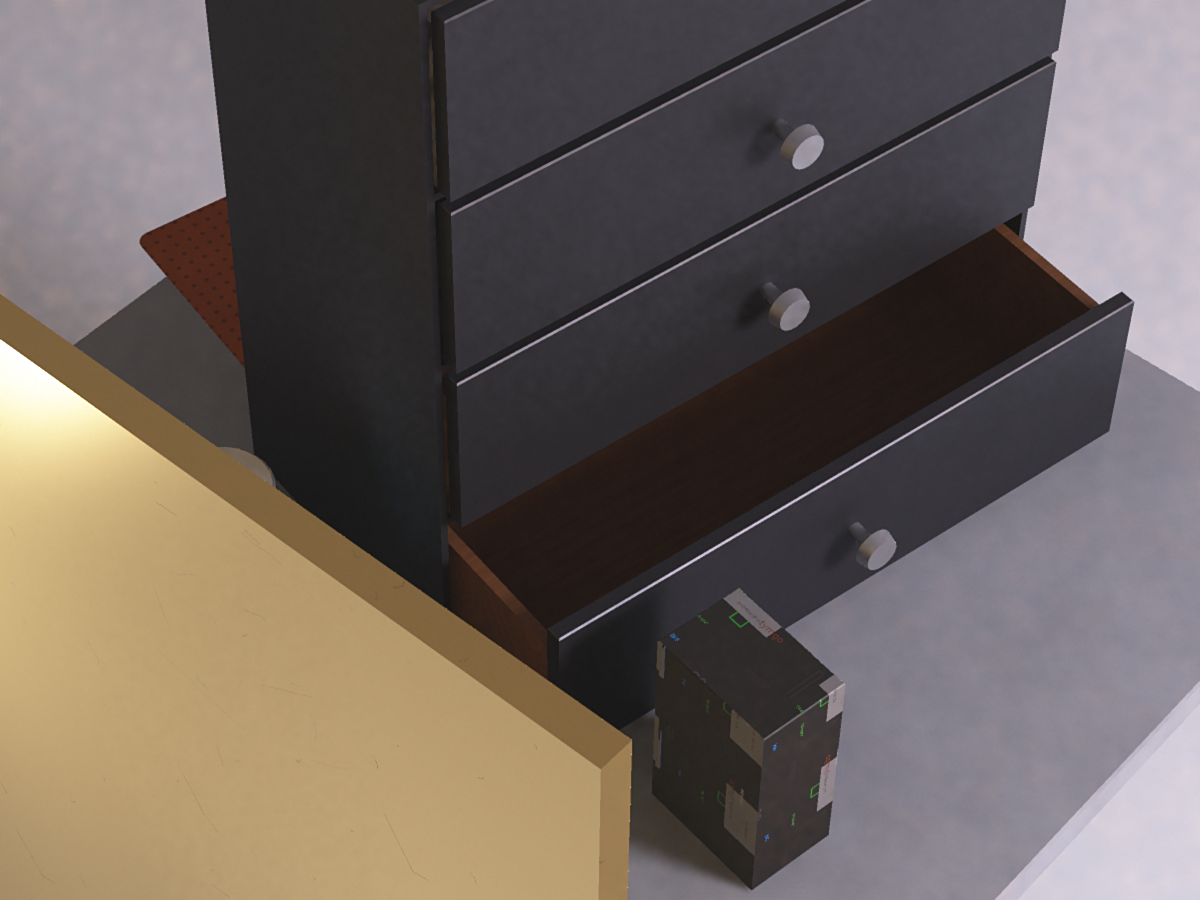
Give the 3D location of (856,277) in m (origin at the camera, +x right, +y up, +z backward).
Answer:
(0.165, 0.111, -2.039)

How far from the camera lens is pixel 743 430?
7.123 ft

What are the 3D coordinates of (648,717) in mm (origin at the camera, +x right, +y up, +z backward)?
(31, -170, -2020)

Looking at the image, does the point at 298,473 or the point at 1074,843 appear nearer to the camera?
the point at 298,473

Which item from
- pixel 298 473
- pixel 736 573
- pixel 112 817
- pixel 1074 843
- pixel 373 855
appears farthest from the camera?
pixel 1074 843

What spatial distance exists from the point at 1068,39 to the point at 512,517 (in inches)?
59.00

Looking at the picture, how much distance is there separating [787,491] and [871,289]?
6.71 inches

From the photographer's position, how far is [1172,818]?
2.748m

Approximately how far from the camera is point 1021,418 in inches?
81.99

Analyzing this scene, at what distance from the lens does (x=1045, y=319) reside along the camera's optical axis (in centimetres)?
215.7

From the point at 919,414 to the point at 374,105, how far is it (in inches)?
18.11

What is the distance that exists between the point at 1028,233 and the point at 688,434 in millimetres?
1138

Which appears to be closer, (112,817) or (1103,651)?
(112,817)

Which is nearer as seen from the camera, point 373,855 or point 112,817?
point 373,855

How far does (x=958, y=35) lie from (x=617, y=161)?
266 millimetres

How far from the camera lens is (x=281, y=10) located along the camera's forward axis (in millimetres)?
1775

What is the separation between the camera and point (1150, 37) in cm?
342.2

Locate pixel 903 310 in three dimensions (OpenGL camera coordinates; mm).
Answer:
(215, 99, -2248)

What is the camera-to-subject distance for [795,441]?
2.165m

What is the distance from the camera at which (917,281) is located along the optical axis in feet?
7.438

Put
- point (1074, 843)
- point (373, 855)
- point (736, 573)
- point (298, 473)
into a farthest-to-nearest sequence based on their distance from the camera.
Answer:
point (1074, 843) > point (298, 473) > point (736, 573) > point (373, 855)

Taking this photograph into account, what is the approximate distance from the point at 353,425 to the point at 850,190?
0.342 m

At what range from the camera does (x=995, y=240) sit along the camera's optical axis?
2.163m
